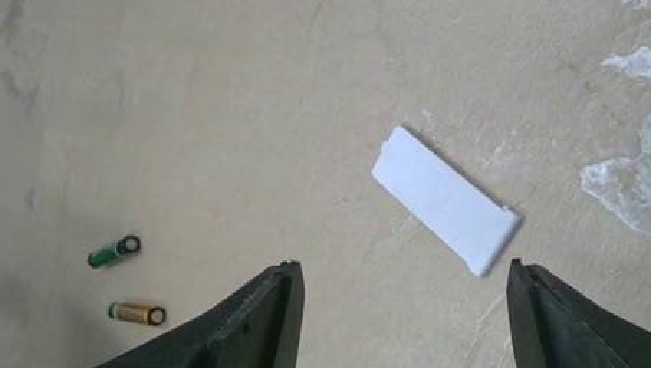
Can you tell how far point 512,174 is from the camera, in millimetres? Estimated at 208 millimetres.
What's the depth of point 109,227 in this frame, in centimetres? That's 39.4 centimetres.
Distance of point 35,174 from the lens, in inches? I'd say 18.3 inches.
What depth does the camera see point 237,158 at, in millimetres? Close to 310 millimetres.
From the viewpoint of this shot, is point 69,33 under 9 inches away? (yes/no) no
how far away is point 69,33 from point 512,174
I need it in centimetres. It comes to 33.3 centimetres.
